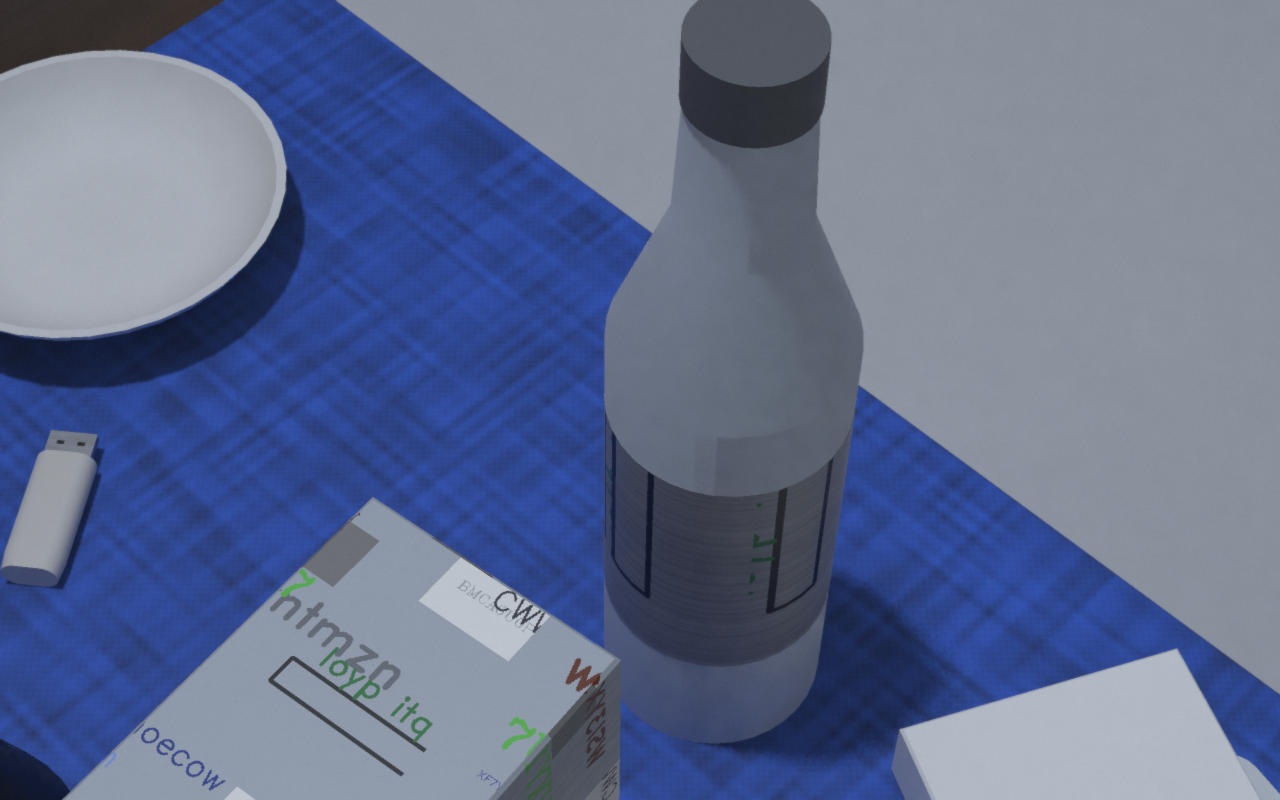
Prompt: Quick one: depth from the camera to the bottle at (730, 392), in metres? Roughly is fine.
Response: Approximately 0.50 metres.

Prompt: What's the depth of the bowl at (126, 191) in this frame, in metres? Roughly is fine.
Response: Approximately 0.73 metres.

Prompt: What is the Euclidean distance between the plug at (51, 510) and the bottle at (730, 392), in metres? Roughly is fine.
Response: Approximately 0.24 metres.

